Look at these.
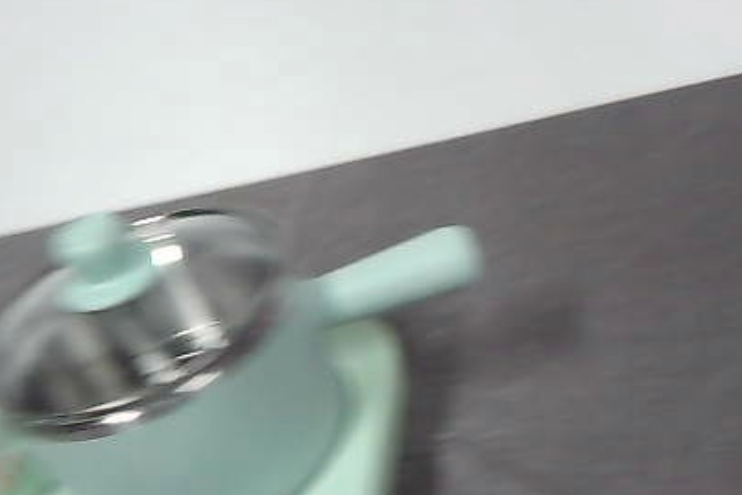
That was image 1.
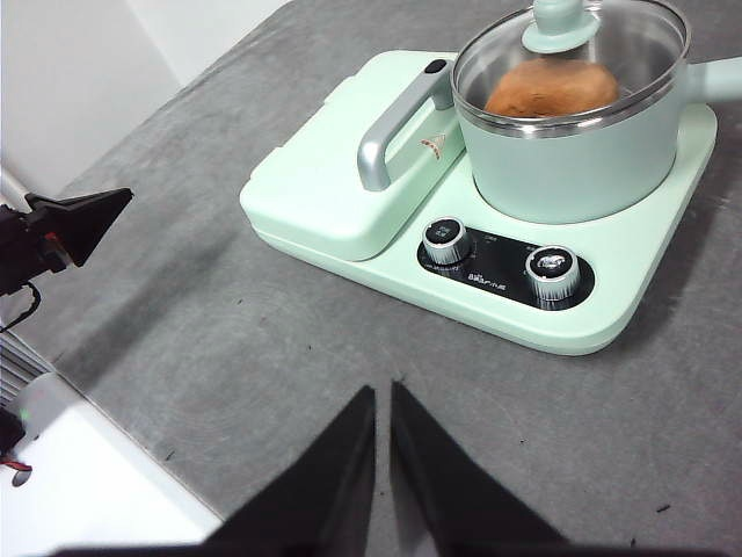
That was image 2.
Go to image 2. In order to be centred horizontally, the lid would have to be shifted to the left.
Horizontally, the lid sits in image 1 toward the left.
